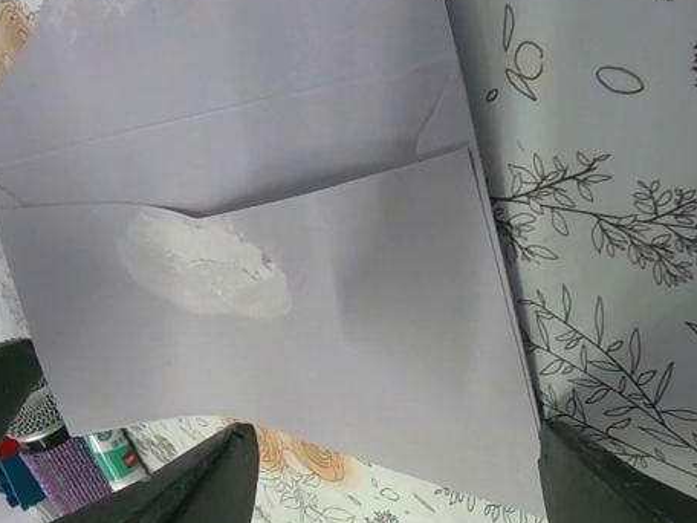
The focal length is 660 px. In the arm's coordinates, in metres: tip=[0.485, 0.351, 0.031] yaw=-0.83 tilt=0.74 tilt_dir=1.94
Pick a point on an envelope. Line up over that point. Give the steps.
Envelope: pixel (225, 136)
Spot straight below the gripper: (454, 386)
Offset right in the image: about -0.074 m
Offset up in the image: about 0.047 m
Image right, in the arm's axes = (cos(yaw), sin(yaw)) = (cos(-0.83), sin(-0.83)) = (0.675, -0.738)
Image up, in the arm's axes = (-sin(yaw), cos(yaw)) = (0.738, 0.675)
Move = offset right * image right + offset up * image up = -0.074 * (0.675, -0.738) + 0.047 * (0.738, 0.675) = (-0.015, 0.086) m
Target = tip + move = (0.485, 0.351) + (-0.015, 0.086) = (0.470, 0.437) m
Length of the move = sqrt((-0.015)^2 + 0.086^2) = 0.087 m
Lined up already (within 0.02 m)? 0.087 >= 0.02, so no
